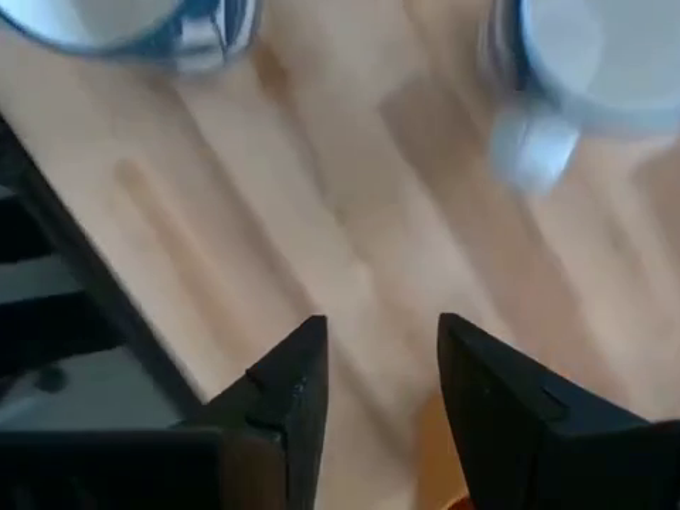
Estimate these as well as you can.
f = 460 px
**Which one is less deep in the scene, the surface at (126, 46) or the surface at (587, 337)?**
surface at (126, 46)

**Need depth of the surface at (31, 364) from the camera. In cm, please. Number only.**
29.5

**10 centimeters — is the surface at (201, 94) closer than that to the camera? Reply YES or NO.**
NO

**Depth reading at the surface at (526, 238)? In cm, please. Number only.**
25.8

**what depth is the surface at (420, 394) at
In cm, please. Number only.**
28.2

